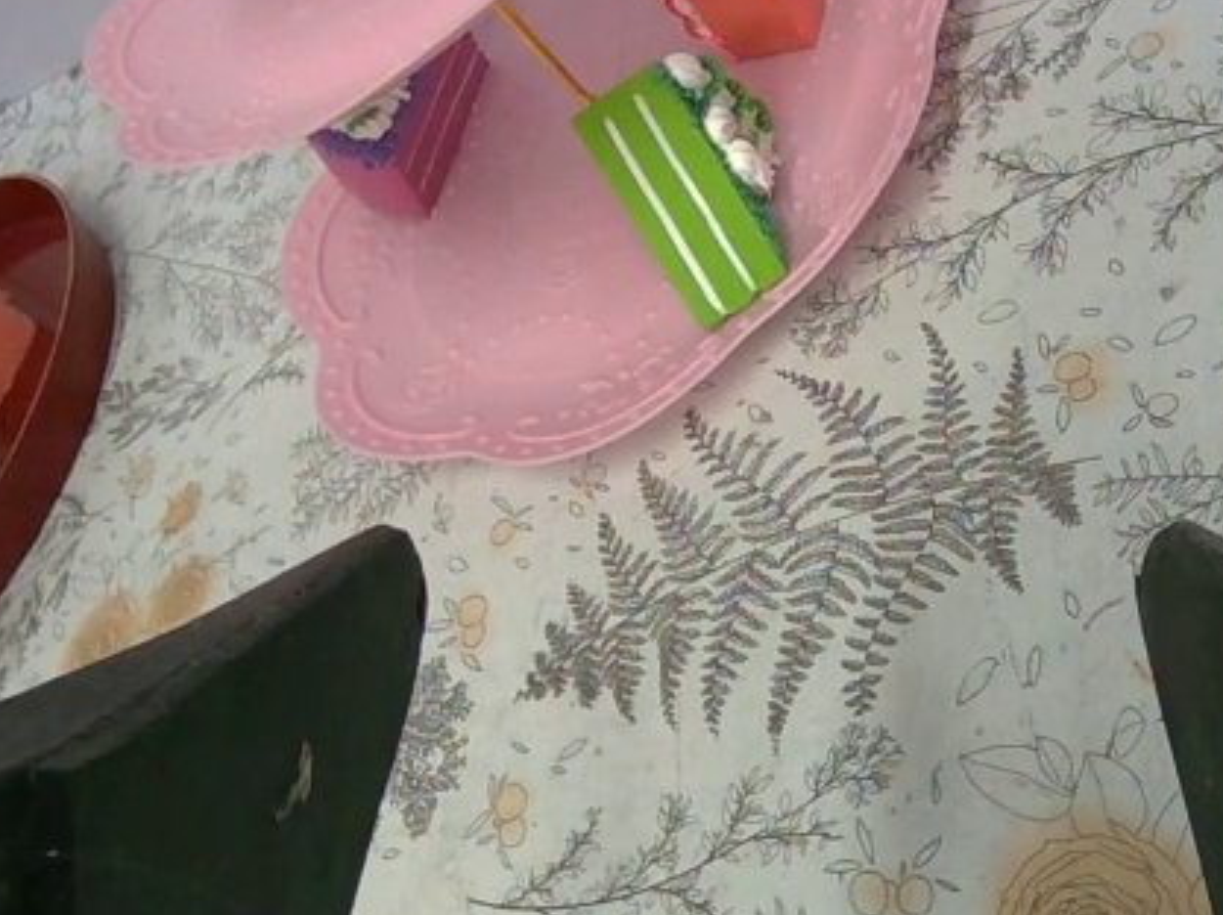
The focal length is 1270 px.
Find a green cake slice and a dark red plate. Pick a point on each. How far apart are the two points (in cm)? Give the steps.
Green cake slice: pixel (676, 133), depth ≈ 34.4 cm
Dark red plate: pixel (1, 239), depth ≈ 63.5 cm
Difference in the image plane ≈ 36.7 cm
Depth difference = 63.5 - 34.4 = 29.1 cm
Straight-line distance = √(difference in the image plane² + depth difference²) = √(36.7² + 29.1²) = 46.8 cm
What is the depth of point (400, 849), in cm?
33.5
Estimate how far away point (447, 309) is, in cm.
42.3
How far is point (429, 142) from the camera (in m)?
0.448
